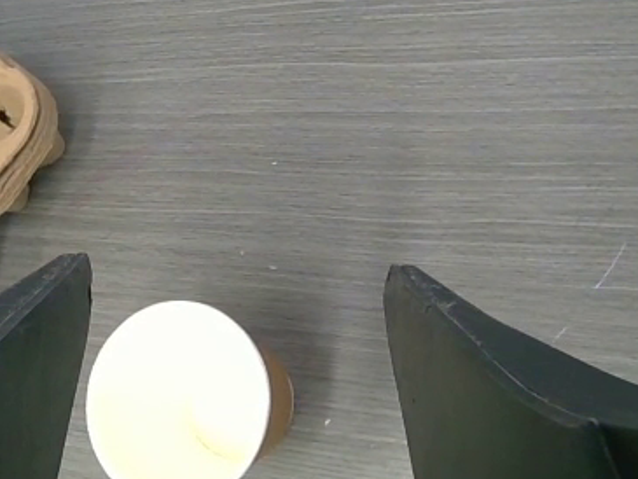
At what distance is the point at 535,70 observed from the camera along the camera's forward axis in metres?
0.392

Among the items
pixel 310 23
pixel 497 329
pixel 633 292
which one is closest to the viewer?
pixel 497 329

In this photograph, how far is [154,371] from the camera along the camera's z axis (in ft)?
1.151

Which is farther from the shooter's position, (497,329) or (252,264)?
(252,264)

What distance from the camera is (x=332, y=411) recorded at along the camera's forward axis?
37.6cm

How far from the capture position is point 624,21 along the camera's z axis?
387 mm

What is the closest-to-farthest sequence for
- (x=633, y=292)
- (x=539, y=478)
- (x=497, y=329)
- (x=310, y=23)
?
(x=539, y=478) < (x=497, y=329) < (x=633, y=292) < (x=310, y=23)

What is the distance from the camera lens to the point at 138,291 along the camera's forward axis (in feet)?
1.371

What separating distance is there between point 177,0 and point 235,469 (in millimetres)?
314

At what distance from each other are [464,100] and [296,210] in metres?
0.115

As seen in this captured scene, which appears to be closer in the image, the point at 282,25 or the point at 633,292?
the point at 633,292

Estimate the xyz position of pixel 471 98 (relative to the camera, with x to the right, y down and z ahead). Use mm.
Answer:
(86, -81, 397)

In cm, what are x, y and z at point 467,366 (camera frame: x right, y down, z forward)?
(2.0, 1.7, 9.9)

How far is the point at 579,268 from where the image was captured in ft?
1.197

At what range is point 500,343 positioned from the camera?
0.101m

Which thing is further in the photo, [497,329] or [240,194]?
[240,194]

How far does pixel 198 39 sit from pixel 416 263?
0.687 ft

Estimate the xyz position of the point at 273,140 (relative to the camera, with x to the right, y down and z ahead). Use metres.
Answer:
(-0.028, -0.061, 0.420)

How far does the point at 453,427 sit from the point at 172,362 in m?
0.276

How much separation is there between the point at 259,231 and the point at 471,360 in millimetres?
317

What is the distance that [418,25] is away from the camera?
0.414 m

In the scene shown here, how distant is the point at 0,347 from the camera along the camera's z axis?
0.307 feet

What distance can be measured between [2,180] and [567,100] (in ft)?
1.069
